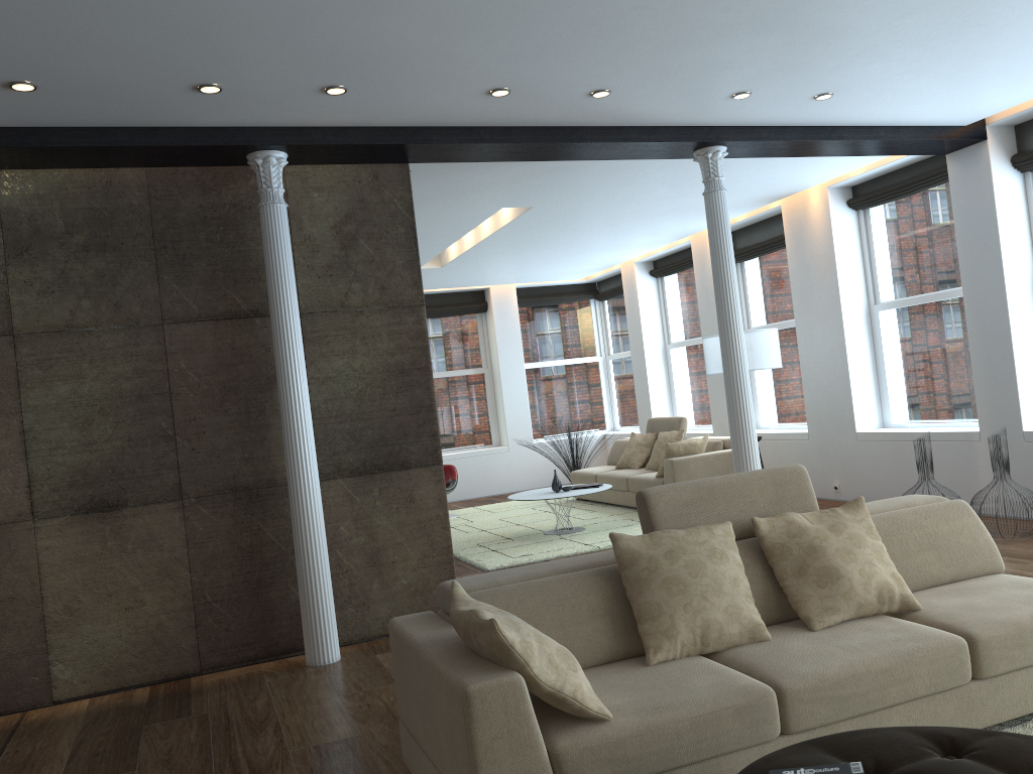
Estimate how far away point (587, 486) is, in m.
8.794
